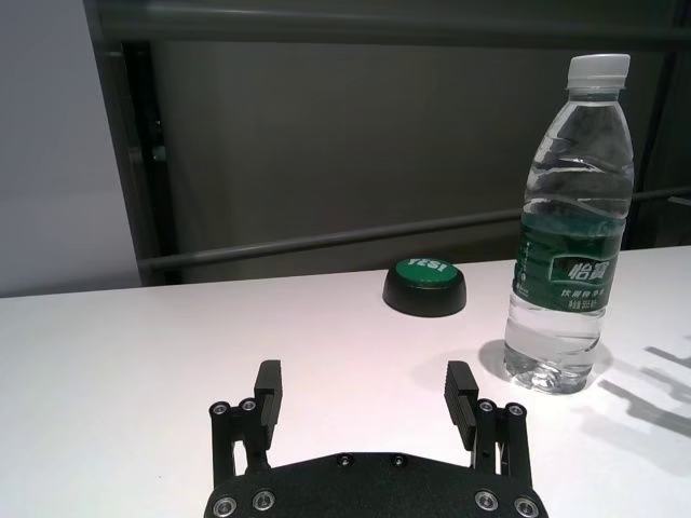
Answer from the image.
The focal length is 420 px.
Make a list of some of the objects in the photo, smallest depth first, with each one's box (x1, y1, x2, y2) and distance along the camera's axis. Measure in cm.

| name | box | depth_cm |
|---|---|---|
| clear plastic water bottle | [504, 54, 634, 394] | 25.5 |
| green and black button | [383, 258, 466, 317] | 40.4 |

